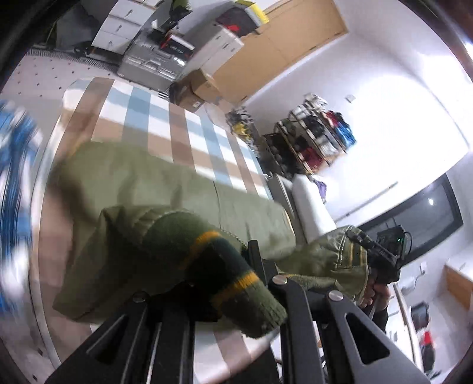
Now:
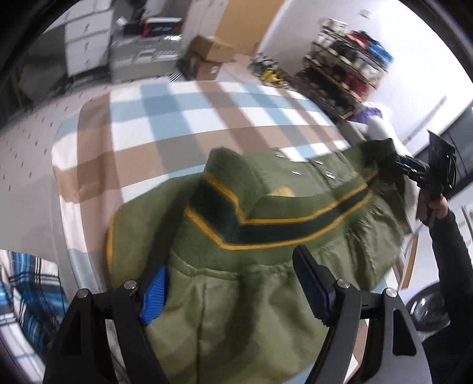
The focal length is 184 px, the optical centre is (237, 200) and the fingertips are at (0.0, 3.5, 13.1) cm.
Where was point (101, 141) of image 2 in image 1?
[95, 106]
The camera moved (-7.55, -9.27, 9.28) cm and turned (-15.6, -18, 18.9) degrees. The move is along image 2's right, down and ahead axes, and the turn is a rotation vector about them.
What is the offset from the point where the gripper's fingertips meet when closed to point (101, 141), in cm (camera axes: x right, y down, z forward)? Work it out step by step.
In image 1: (95, 106)
Lens distortion: noticeable, but triangulation still works here
With the camera's turn undone = (95, 106) rotated by (15.6, 18, -18.9) degrees = (131, 103)
Shift in y = 103 - 141 = -38 px
Pixels from centre = 103 - 200 = -97 px
Depth = (focal length * move down - pixels from centre * move ahead) / shift = (184 * (-9.27) - (-97) * 9.28) / (-38) = (-1705.68 - (-900.16)) / (-38) = -805.52 / (-38) = 21.2 cm
Right of the camera: about -20.7 cm
Down from the camera: about -9.1 cm
Offset = (right, down, depth) - fingertips = (-20.7, -9.1, 21.2) - (0.0, 3.5, 13.1) = (-20.7, -12.6, 8.1) cm
Would closing now pinch that exact spot? no
